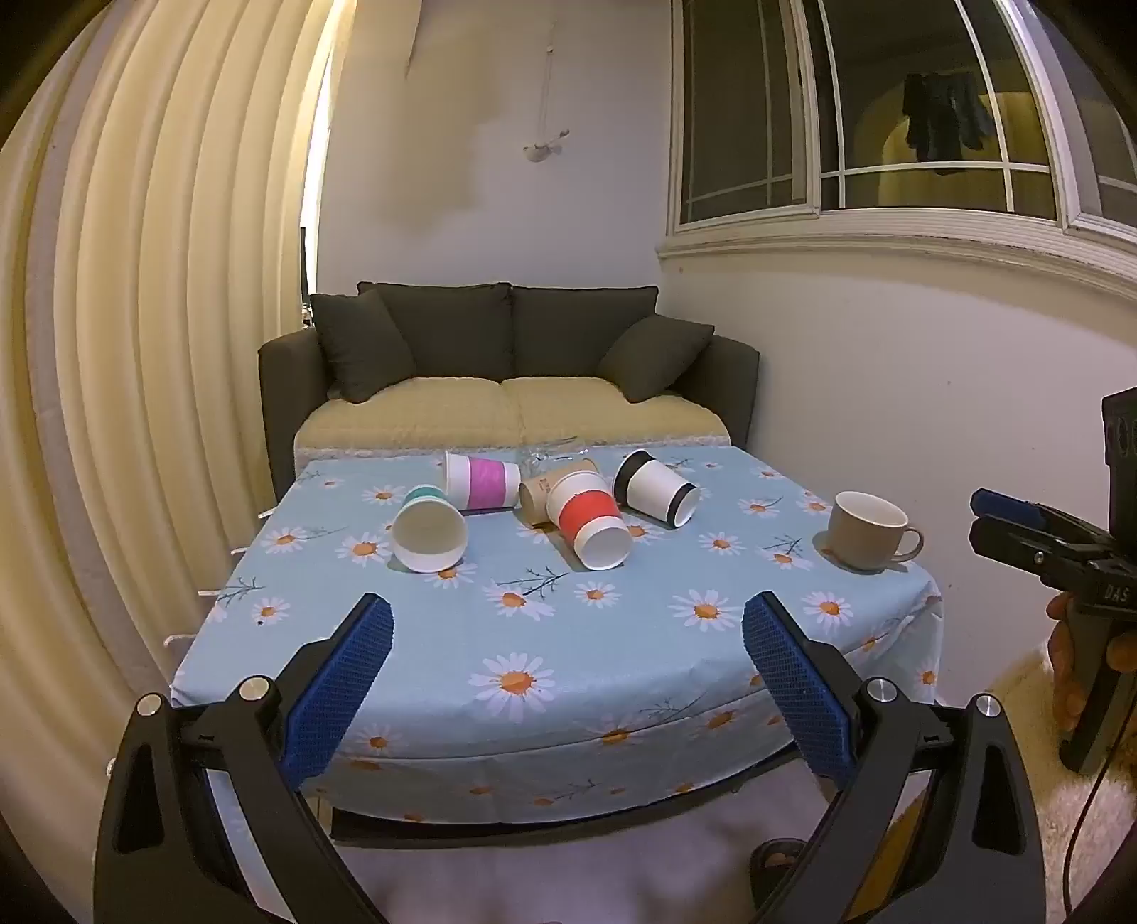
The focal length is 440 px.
Q: I'm about to grab the teal-banded cup. How wide is it?
A: Somewhere near 7.4 centimetres.
